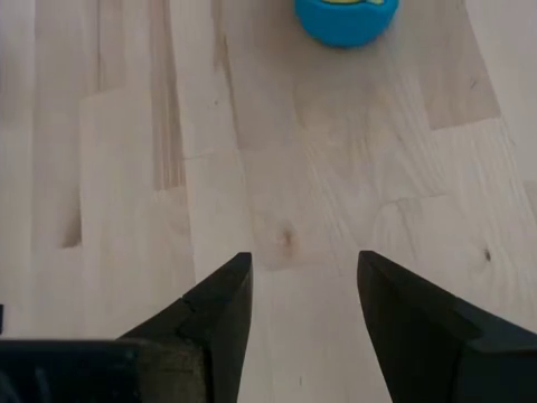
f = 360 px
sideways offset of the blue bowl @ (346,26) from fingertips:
1.7 in to the right.
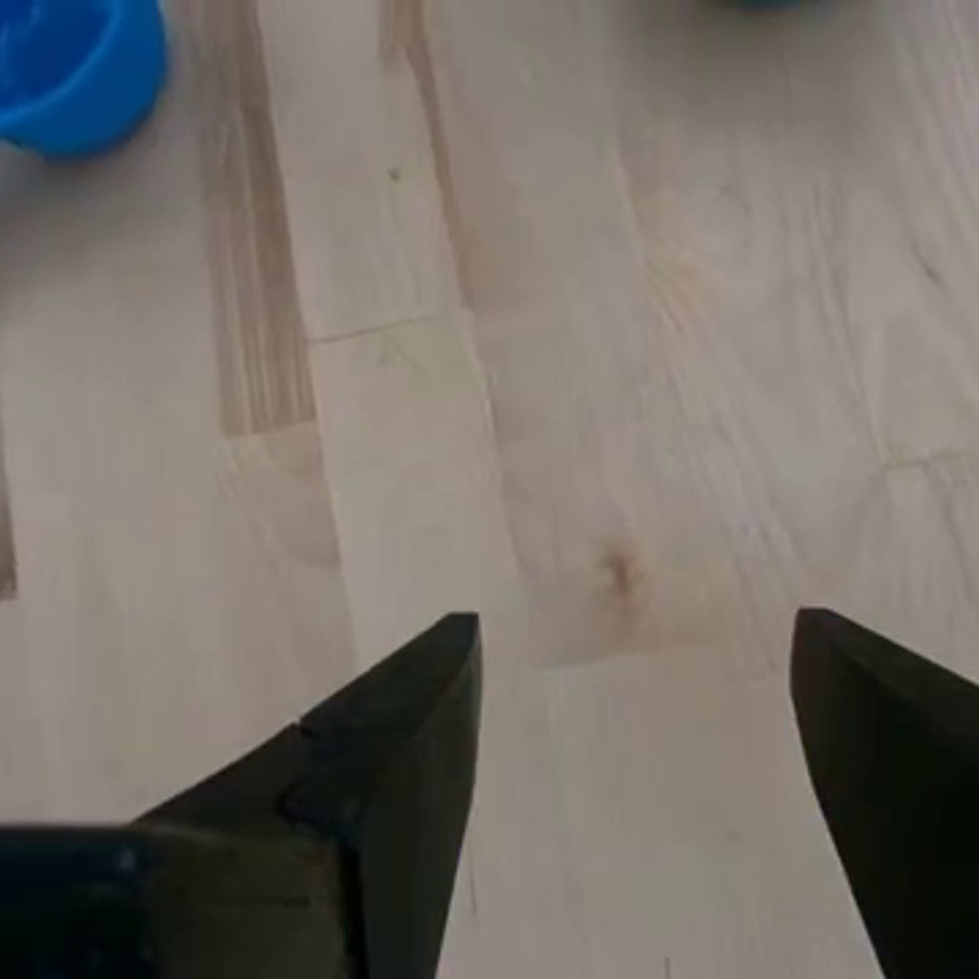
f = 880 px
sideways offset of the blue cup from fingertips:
6.4 in to the left.
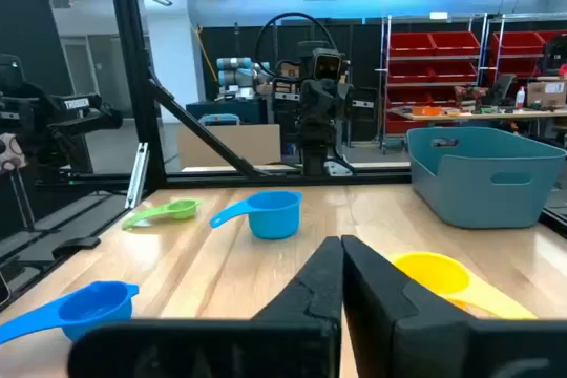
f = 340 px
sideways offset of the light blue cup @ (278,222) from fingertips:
2.0 in to the left.
